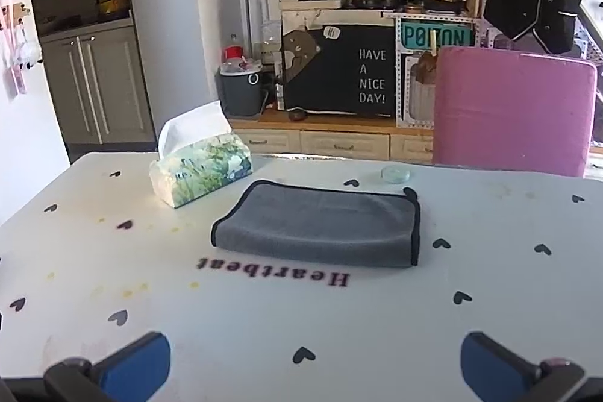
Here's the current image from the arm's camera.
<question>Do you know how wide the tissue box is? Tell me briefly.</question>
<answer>My estimate is 9.6 centimeters.</answer>
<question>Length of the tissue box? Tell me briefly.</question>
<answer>around 18.9 centimeters</answer>
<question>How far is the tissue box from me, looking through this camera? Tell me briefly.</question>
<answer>Its depth is about 78.1 centimeters.</answer>
